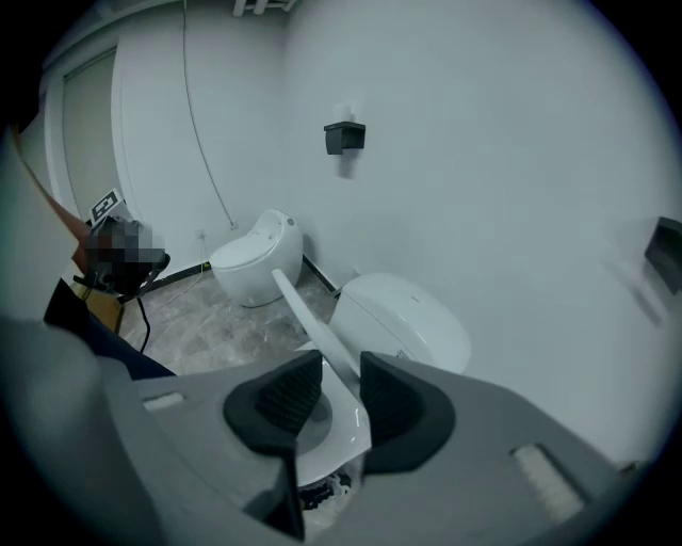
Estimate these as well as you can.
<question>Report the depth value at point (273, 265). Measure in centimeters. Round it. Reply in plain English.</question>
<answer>Looking through the camera, point (273, 265) is about 103 cm away.</answer>
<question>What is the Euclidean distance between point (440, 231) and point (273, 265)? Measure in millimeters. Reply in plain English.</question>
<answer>Measured in 3D, the distance from point (440, 231) to point (273, 265) is 966 mm.</answer>
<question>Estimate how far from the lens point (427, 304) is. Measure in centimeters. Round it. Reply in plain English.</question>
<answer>Point (427, 304) is at a depth of 38 cm.</answer>
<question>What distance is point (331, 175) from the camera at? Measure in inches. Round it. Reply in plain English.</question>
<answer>Point (331, 175) is at a depth of 34 in.</answer>
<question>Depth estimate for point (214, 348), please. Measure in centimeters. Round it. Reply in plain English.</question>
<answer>Seen from the camera, point (214, 348) lies at a depth of 83 cm.</answer>
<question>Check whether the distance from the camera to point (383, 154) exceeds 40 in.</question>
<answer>no</answer>
